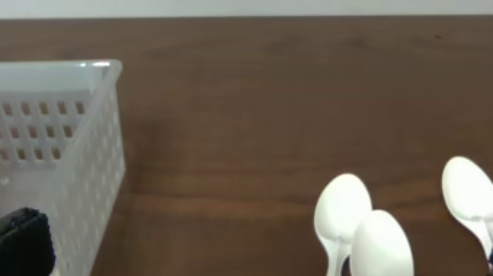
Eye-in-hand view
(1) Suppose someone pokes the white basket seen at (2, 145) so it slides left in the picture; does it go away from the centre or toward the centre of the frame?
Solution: away from the centre
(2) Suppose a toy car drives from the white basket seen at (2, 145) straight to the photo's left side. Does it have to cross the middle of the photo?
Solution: no
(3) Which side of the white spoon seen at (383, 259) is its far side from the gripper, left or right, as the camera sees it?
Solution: right
